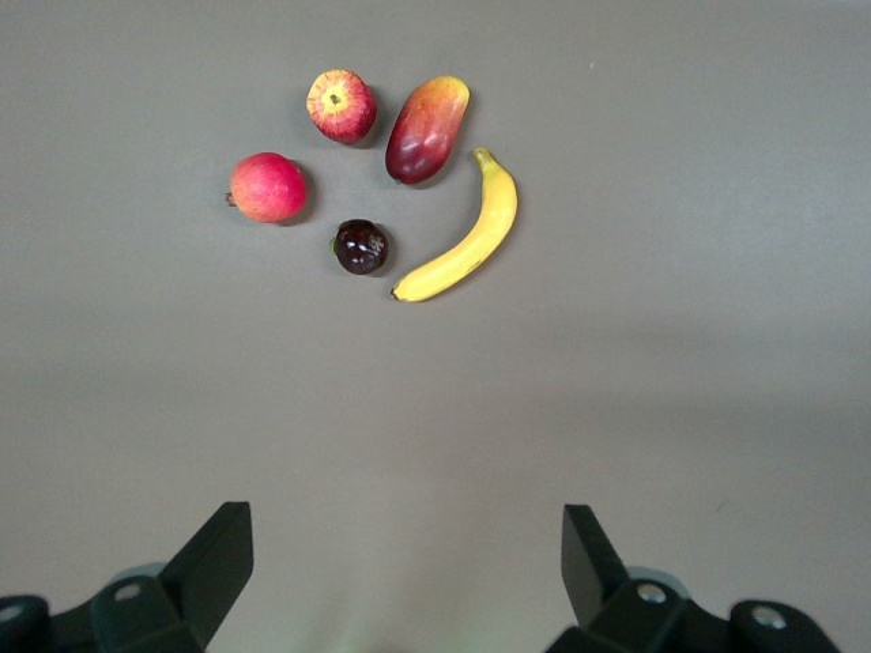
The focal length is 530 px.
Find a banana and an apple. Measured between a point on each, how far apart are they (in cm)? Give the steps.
Banana: at (437, 275), depth ~ 57.9 cm
Apple: at (340, 102), depth ~ 53.9 cm
Gap across the image ~ 20.0 cm
Depth gap = 57.9 - 53.9 = 4.0 cm
Total distance = sqrt(gap across the image**2 + depth gap**2) = sqrt(20.0**2 + 4.0**2) = 20.4 cm
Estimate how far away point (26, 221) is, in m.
0.650
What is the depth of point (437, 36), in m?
0.579
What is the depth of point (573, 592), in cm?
13.6
